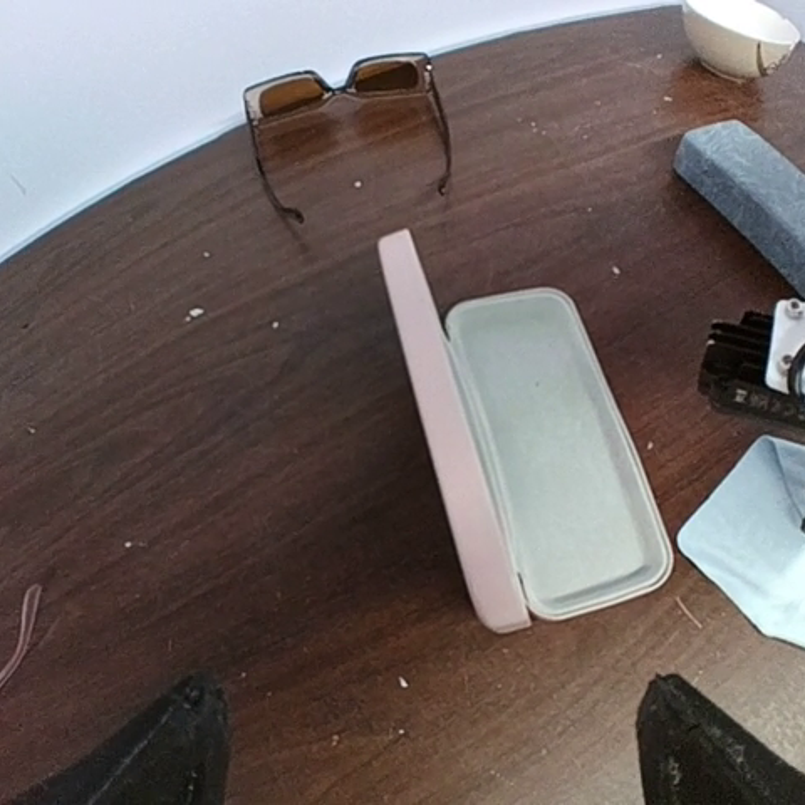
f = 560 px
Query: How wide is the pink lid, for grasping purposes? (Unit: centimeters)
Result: In reality, the pink lid is 1.5 centimeters wide.
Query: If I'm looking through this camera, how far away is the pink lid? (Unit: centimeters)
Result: The pink lid has a depth from the camera of 16.6 centimeters.
